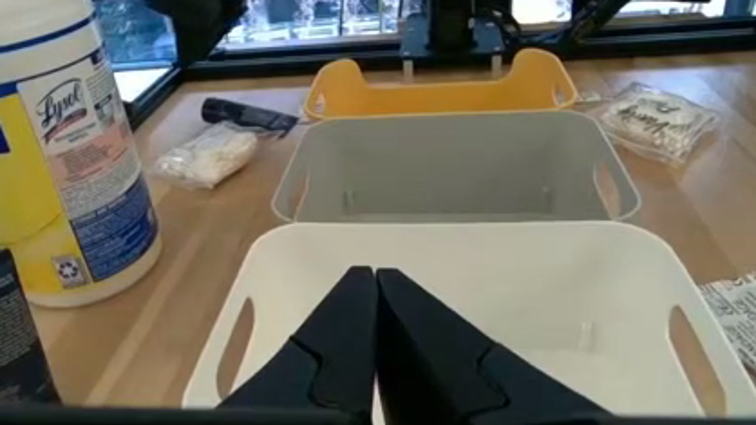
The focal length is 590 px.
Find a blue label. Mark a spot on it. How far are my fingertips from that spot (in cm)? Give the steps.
Where the fingertips would meet: at (370, 292), depth ≈ 11.0 cm
Blue label: at (116, 230), depth ≈ 39.4 cm
Forward = object depth − fingertip depth = 39.4 − 11.0 = 28.4 cm
Right of the fingertips ≈ -14.5 cm
Down from the fingertips ≈ 0.8 cm
Distance = √(forward² + right² + down²) = √(28.4² + (-14.5)² + 0.8²) = 31.9 cm
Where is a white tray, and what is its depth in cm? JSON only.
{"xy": [570, 290], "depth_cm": 28.9}
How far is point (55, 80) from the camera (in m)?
0.337
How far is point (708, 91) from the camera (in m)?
0.588
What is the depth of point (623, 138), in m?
0.507
